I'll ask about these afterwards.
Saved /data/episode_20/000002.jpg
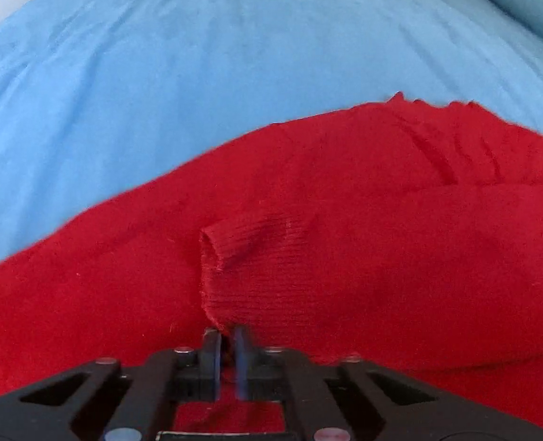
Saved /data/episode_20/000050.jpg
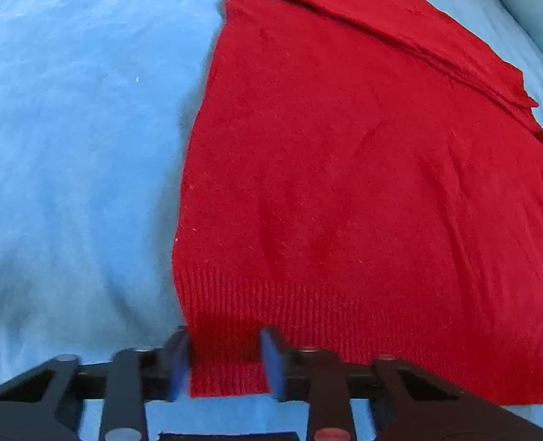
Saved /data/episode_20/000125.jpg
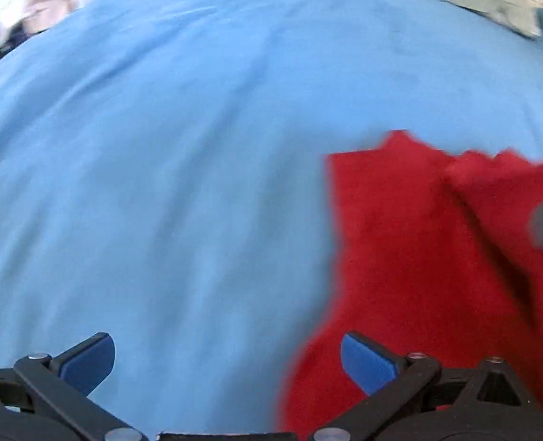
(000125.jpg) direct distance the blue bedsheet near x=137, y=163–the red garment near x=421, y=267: 7.6in
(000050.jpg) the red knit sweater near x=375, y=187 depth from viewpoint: 8.9in
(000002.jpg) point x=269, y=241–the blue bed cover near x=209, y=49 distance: 9.5in
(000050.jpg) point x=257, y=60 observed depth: 9.8in
